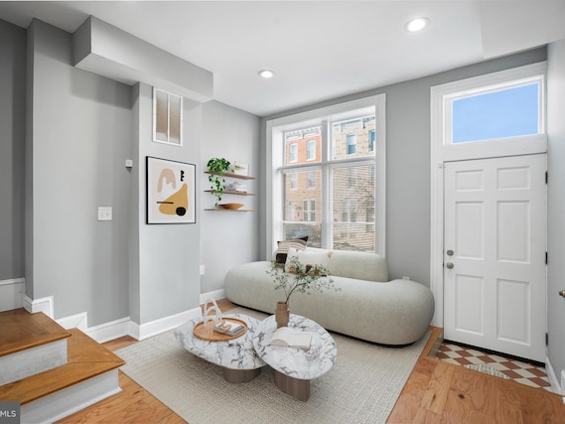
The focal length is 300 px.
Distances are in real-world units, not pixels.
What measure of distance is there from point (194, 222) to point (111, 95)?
1.51 m

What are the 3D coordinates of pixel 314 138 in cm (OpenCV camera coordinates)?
(47, -110, 449)

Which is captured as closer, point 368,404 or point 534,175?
point 368,404

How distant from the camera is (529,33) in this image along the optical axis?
2031mm

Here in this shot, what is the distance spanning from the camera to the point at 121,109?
290cm

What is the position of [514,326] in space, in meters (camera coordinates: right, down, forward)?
(2.14, 1.05, 2.85)

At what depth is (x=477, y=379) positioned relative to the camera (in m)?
2.30

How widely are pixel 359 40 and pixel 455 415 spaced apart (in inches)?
115

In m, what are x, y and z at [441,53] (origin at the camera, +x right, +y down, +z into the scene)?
(1.49, -1.50, 2.88)

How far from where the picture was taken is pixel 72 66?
2.53 meters

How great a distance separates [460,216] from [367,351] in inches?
65.0

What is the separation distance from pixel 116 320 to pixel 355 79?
12.0 feet

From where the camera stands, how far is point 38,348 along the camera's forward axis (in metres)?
1.86

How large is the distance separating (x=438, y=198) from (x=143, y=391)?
3.23 metres

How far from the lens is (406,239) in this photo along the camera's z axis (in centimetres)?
350

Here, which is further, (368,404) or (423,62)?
(423,62)

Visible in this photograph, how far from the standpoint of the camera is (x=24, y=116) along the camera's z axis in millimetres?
2419

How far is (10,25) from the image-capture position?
7.70ft

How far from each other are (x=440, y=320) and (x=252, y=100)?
3.51 m

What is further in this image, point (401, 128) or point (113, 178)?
point (401, 128)

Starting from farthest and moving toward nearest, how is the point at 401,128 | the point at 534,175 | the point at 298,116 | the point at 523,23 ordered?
the point at 298,116 > the point at 401,128 > the point at 534,175 > the point at 523,23

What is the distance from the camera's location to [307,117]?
4.32 m

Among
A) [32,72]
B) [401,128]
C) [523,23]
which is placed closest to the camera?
[523,23]
